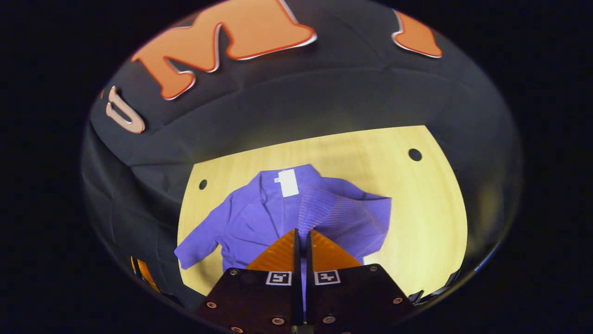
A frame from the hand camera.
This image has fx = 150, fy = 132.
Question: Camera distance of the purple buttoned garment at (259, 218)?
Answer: From the viewpoint of this photo, the purple buttoned garment at (259, 218) is 400mm away.

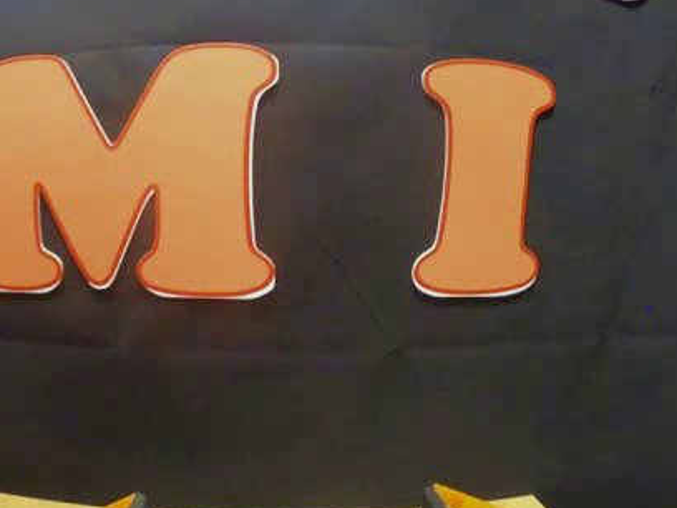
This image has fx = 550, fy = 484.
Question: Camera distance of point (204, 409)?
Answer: From the viewpoint of this photo, point (204, 409) is 616mm away.

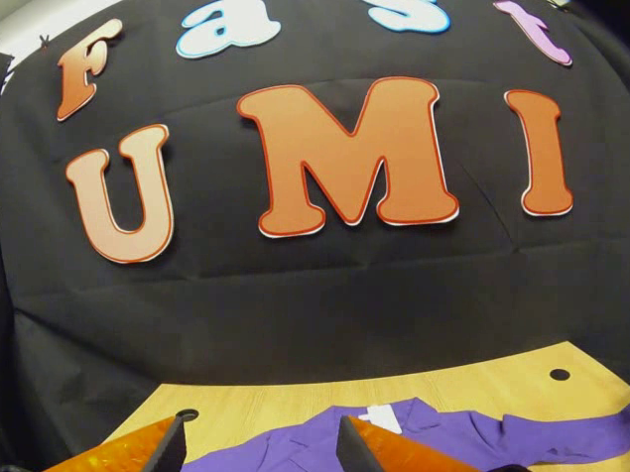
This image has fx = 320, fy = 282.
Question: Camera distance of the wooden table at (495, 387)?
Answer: From the viewpoint of this photo, the wooden table at (495, 387) is 555mm away.

